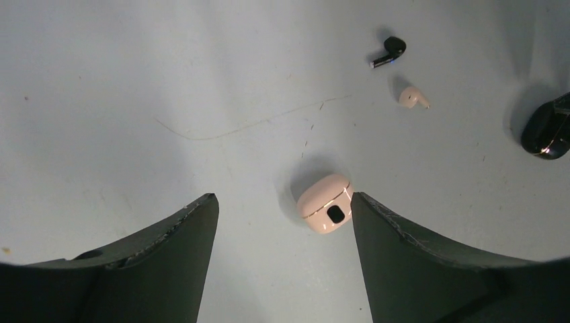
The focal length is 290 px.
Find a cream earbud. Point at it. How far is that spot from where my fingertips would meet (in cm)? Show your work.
Where the fingertips would meet: pixel (283, 199), depth ≈ 14.9 cm
Cream earbud: pixel (413, 99), depth ≈ 25.2 cm
Ahead = object depth - fingertip depth = 25.2 - 14.9 = 10.3 cm
Right of the fingertips ≈ 11.2 cm
Down from the fingertips ≈ -7.4 cm
Straight-line distance = √(ahead² + right² + down²) = √(10.3² + 11.2² + (-7.4)²) = 16.9 cm
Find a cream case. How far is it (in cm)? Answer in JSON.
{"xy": [326, 204], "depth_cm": 24.8}
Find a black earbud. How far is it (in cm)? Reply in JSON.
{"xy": [391, 50], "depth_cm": 24.0}
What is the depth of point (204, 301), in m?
0.28
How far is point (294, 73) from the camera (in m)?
0.24
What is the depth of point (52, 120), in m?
0.22
